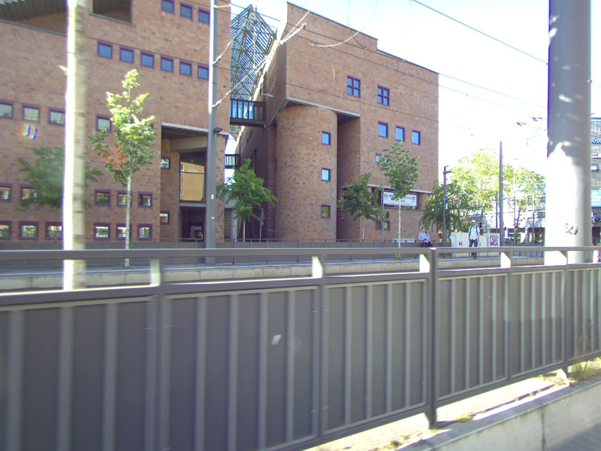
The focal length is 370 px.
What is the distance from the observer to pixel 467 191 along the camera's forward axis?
6956 cm

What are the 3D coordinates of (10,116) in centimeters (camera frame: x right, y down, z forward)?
(-1608, -583, 2140)

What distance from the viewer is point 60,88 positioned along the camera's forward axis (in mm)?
2303

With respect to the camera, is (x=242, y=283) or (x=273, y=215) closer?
(x=242, y=283)

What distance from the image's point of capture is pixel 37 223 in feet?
71.8

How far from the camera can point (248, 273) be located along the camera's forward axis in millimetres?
11875

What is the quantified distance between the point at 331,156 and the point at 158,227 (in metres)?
17.5

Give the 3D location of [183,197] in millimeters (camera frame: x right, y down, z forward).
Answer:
(-11040, -2561, 35802)

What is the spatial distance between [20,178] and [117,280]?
16.3 metres

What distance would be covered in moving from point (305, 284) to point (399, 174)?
9918 millimetres

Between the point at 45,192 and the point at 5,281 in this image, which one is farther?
the point at 45,192

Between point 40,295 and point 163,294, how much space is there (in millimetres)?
2741

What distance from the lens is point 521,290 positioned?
2473 millimetres

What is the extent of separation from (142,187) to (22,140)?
6577 mm

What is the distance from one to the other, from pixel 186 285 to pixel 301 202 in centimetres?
2536

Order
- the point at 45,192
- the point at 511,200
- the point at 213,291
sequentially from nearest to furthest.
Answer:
the point at 213,291, the point at 45,192, the point at 511,200

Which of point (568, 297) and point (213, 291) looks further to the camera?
point (213, 291)

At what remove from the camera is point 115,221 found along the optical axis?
23.7 m

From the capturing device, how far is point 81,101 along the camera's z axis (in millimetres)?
2374

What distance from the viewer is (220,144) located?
27.2m

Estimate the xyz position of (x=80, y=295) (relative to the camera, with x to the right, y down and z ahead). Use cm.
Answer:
(-455, 138, 790)

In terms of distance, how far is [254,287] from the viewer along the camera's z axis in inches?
354

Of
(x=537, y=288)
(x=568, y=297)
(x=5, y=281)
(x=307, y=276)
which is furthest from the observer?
(x=307, y=276)
